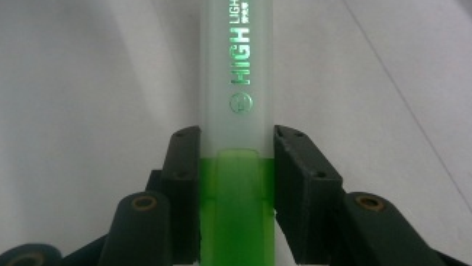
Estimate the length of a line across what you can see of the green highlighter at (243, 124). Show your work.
Actual size ≈ 1.9 cm
Endpoints: (202, 124), (272, 124)
Size in pixels = 272 - 202 = 70 px
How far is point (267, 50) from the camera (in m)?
0.09
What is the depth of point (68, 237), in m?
0.14
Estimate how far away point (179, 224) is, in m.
0.07
